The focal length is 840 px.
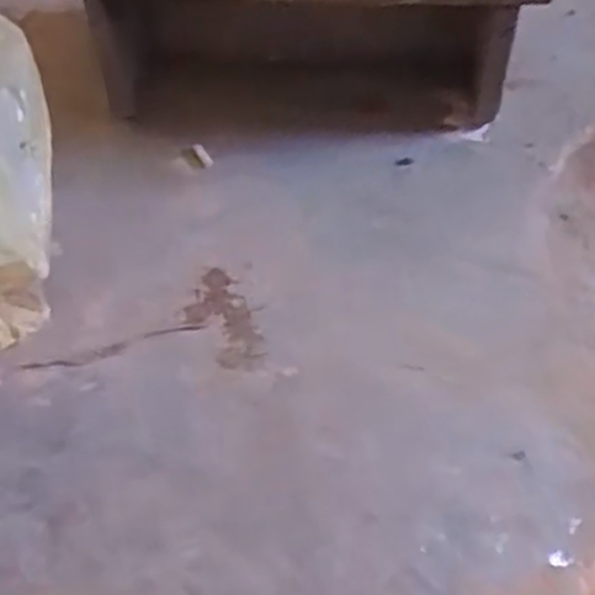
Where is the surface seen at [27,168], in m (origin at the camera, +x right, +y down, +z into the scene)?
(-0.209, -0.101, 0.647)

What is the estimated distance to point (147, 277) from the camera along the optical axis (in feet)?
2.22

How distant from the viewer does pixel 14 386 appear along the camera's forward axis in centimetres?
62.4

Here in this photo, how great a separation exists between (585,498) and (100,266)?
0.41 m

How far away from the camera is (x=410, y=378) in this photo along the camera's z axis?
611mm

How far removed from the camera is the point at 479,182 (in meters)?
0.72

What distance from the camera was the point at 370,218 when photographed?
2.289 ft

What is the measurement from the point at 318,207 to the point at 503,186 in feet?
0.53

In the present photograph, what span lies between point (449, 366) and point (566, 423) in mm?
90

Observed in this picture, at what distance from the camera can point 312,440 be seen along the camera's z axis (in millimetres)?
574

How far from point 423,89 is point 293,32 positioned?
0.13 metres

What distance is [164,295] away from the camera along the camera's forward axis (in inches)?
26.13

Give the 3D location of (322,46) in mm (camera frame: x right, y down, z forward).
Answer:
(22, -228, 750)

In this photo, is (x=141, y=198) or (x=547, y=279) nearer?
(x=547, y=279)

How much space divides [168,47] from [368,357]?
1.216ft

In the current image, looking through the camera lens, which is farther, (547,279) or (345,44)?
(345,44)

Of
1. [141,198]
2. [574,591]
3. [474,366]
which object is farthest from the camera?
[141,198]

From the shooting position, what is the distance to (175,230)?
707mm

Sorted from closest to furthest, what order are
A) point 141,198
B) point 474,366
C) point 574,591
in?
point 574,591
point 474,366
point 141,198

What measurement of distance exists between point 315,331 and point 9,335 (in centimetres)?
23.0

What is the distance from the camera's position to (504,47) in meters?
0.68

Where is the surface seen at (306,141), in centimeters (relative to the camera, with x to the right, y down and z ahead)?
(0.8, -14.9, 78.7)

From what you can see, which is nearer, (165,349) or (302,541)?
(302,541)
